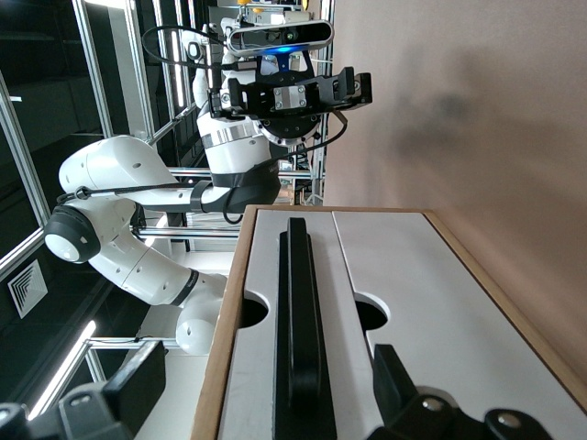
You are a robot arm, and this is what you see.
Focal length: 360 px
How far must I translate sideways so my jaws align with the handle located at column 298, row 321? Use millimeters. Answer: Right by 13 millimeters
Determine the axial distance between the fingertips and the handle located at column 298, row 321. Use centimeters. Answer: 3.1 centimeters
